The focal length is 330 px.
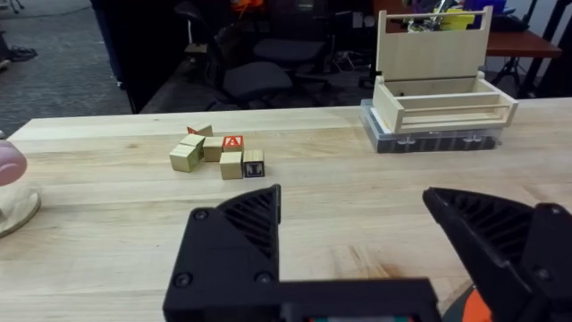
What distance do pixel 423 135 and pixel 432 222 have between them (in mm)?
160

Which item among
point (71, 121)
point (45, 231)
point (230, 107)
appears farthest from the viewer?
point (230, 107)

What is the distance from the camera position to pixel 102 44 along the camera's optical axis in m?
4.35

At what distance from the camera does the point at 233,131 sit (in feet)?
1.97

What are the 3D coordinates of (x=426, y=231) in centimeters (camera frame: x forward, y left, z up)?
(38.8, -17.1, -7.9)

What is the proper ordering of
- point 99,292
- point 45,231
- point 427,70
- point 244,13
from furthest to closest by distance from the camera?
1. point 244,13
2. point 427,70
3. point 45,231
4. point 99,292

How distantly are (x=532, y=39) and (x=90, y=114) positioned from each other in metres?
2.96

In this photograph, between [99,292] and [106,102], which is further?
[106,102]

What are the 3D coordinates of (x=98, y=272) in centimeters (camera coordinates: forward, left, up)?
(35.3, 20.0, -11.7)

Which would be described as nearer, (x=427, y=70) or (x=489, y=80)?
(x=427, y=70)

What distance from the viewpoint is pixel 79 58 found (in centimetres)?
389.2

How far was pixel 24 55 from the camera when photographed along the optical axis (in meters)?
3.85

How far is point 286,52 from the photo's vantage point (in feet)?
7.79

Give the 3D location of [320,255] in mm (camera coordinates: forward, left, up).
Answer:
(363, -42, -101)

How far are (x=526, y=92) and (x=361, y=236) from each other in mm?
2806

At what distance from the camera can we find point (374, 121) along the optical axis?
54.3cm

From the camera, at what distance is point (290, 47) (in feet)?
8.09

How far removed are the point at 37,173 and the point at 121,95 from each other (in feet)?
9.27

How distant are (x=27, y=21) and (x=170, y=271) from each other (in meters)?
6.65

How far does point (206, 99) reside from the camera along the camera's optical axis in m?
2.76

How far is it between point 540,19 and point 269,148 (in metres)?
2.62

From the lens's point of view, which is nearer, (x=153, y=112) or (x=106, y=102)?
(x=153, y=112)

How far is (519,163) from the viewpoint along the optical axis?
0.49 metres
